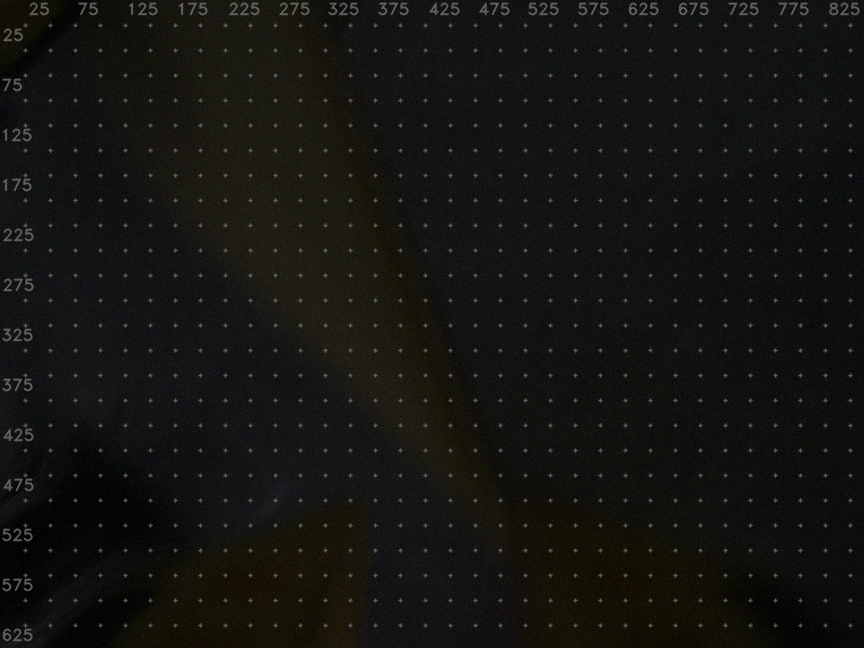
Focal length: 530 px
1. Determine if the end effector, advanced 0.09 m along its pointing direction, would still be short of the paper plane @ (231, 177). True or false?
False.
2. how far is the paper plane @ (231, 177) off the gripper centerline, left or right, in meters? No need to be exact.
0.05 m left.
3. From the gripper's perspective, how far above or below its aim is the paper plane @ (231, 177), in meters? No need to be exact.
0.05 m up.
